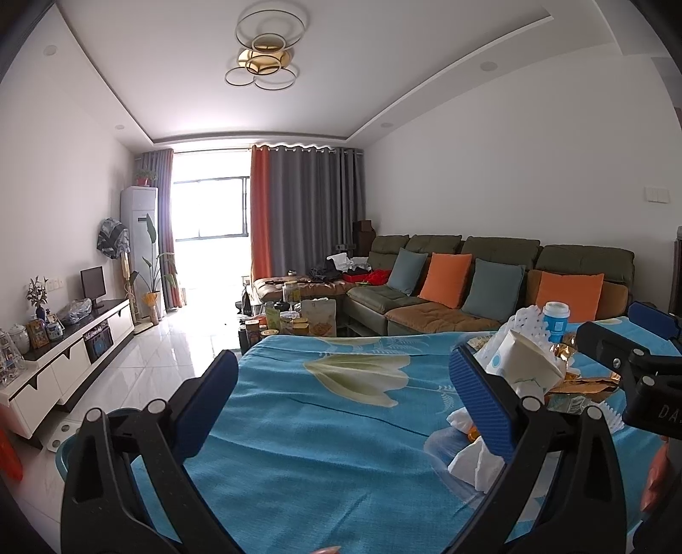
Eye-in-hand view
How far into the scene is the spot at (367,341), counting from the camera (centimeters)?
Its depth is about 44.8 cm.
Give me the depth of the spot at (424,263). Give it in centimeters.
218.3 cm from the camera.
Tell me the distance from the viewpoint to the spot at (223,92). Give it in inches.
I'd estimate 74.2 in.
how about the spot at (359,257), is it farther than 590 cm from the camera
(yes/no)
No
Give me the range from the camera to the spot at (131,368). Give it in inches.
The spot at (131,368) sits about 58.2 in away.
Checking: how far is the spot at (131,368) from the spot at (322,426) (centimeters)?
~215.2 cm
